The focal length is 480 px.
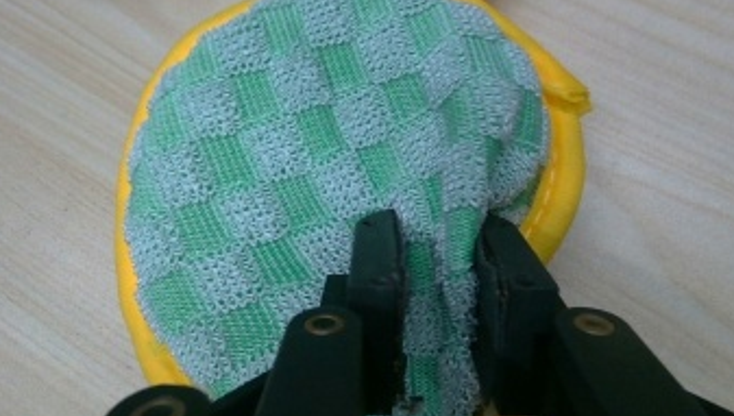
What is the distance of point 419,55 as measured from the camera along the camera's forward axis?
9.4 centimetres

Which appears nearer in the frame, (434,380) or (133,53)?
(434,380)

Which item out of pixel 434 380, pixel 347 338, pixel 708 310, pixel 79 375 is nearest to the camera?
pixel 347 338

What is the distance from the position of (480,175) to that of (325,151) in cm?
3.0

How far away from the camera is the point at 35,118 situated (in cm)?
15.4

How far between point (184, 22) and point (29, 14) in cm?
5.5

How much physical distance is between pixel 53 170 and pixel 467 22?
0.131 m

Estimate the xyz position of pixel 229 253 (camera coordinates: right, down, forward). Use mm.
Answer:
(-26, 9, 91)

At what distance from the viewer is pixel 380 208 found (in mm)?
90

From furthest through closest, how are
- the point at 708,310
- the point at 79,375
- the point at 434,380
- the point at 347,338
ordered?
1. the point at 79,375
2. the point at 708,310
3. the point at 434,380
4. the point at 347,338

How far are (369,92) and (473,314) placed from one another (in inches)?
1.86

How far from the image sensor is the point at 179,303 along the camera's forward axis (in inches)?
3.63

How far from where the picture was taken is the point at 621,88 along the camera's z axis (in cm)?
12.6

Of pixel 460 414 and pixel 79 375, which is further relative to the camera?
pixel 79 375

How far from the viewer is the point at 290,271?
90mm

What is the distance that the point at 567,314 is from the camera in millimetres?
68

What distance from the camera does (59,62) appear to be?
0.157 metres

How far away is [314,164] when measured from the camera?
93mm

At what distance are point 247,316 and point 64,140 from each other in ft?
0.337

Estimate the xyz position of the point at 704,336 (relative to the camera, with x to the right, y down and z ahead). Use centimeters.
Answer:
(8.3, 3.2, 11.1)

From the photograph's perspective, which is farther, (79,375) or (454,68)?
(79,375)

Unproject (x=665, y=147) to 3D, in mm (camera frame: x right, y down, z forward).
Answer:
(79, -16, 121)
